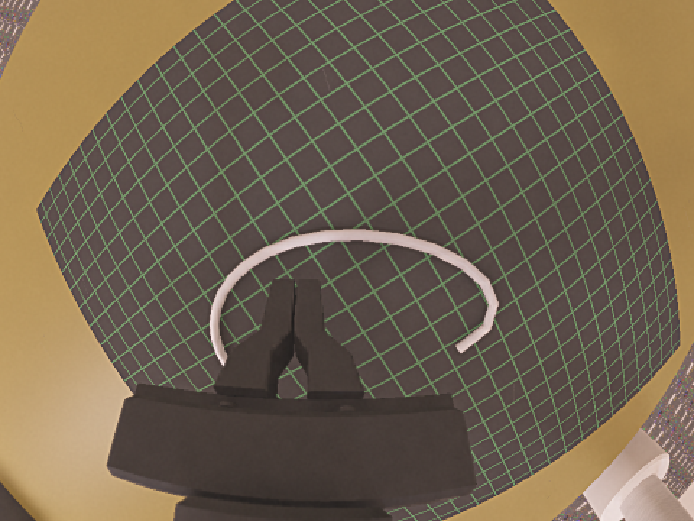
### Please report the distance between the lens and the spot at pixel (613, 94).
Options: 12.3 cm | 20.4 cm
12.3 cm

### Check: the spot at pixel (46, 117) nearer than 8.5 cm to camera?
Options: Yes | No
No

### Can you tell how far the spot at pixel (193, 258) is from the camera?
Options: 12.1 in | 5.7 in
5.7 in

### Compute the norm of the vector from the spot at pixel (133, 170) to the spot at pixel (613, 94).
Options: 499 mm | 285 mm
285 mm

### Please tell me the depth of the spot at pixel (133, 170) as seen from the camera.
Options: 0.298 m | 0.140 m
0.140 m

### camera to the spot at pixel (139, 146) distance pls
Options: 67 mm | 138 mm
138 mm

